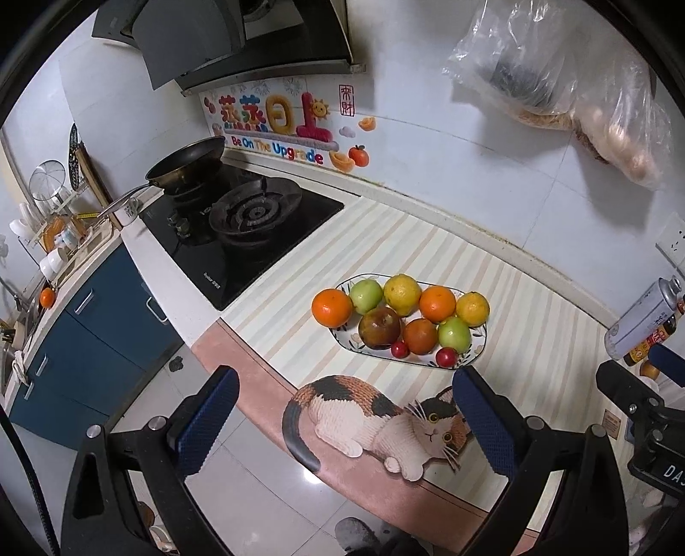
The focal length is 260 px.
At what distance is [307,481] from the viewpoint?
89.3cm

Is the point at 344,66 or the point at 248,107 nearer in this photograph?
the point at 344,66

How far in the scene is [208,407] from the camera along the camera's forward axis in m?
0.081

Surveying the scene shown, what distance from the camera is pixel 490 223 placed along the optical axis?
49.9 cm

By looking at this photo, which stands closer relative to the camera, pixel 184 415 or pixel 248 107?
pixel 184 415

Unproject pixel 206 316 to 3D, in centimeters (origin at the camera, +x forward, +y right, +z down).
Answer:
(47.9, -27.9, 5.2)

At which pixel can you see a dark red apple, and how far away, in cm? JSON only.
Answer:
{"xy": [380, 327], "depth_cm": 38.0}

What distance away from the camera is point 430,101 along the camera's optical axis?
1.271 feet

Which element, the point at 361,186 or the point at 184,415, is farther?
the point at 361,186

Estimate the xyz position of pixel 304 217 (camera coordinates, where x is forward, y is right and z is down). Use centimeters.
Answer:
(63.5, -10.1, -18.4)

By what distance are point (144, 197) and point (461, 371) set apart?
48.09 inches

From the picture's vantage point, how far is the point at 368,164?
0.602 meters

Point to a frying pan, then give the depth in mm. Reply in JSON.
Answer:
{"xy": [189, 165], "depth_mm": 628}

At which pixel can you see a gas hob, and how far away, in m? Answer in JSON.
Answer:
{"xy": [257, 223], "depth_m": 0.595}

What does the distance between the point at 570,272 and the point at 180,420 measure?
659mm

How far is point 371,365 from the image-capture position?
0.408 metres

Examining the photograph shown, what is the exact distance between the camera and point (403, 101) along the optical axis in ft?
1.376

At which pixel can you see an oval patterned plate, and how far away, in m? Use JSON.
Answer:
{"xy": [478, 349], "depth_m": 0.383}

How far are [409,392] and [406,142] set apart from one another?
49.3cm

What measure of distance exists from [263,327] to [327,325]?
0.445 feet

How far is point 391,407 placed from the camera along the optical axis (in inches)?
14.39
